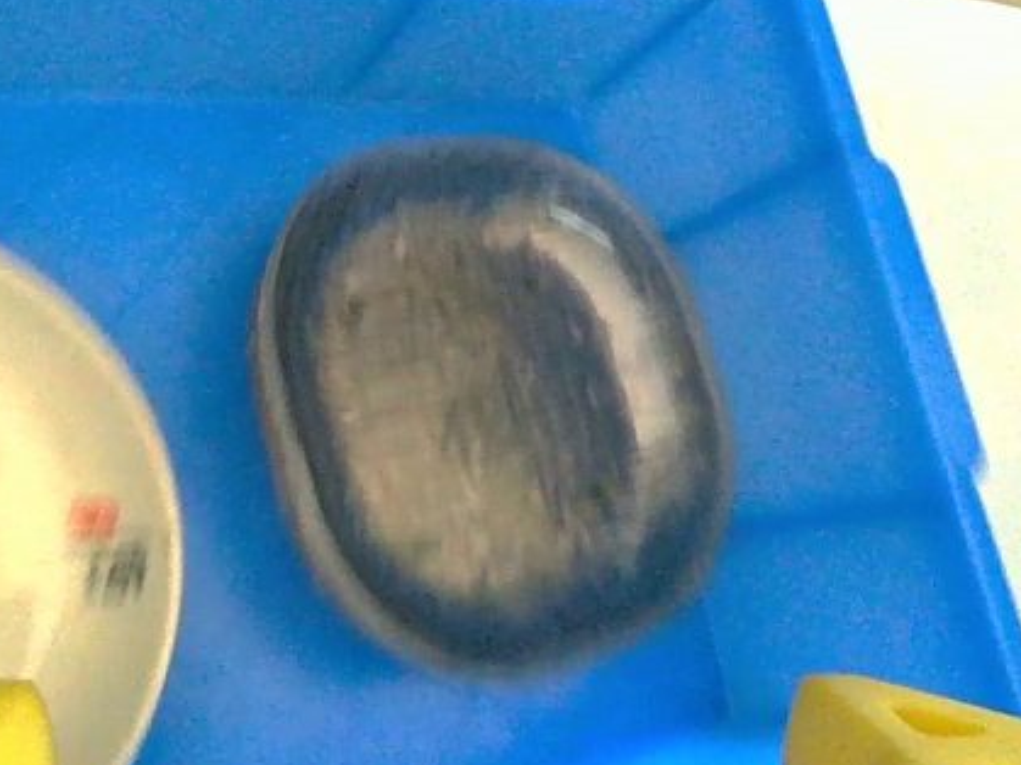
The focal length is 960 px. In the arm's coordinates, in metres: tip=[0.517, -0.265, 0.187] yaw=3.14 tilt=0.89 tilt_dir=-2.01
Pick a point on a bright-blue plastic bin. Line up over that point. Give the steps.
Bright-blue plastic bin: at (79, 25)
Spot straight below the gripper: (150, 713)
Error right in the image ≈ -0.029 m
Error up in the image ≈ 0.154 m
Image right, in the arm's axes = (cos(yaw), sin(yaw)) = (cos(3.14), sin(3.14)) = (-1.000, 0.002)
Image up, in the arm's axes = (-sin(yaw), cos(yaw)) = (-0.002, -1.000)
Move = error right × image right + error up × image up = -0.029 × (-1.000, 0.002) + 0.154 × (-0.002, -1.000) = (0.029, -0.154) m
Target = tip + move = (0.517, -0.265) + (0.029, -0.154) = (0.546, -0.419) m
Distance to move = √(0.029² + (-0.154)²) = 0.157 m
Lined up before the move (within 0.02 m)? 0.157 ≥ 0.02, so no
